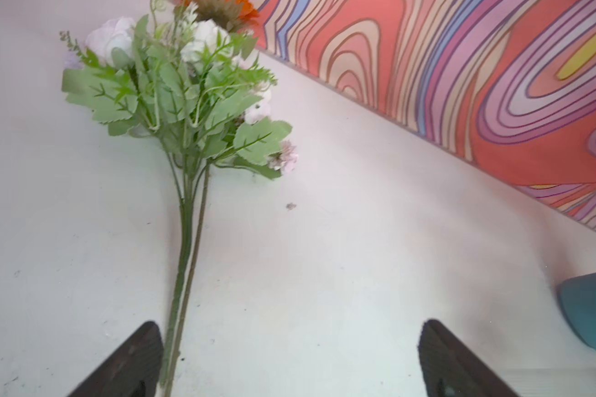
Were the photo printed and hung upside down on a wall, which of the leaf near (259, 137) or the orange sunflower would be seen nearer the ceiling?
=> the leaf
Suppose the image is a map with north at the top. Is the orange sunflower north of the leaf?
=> yes
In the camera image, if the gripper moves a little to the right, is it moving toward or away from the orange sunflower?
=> away from
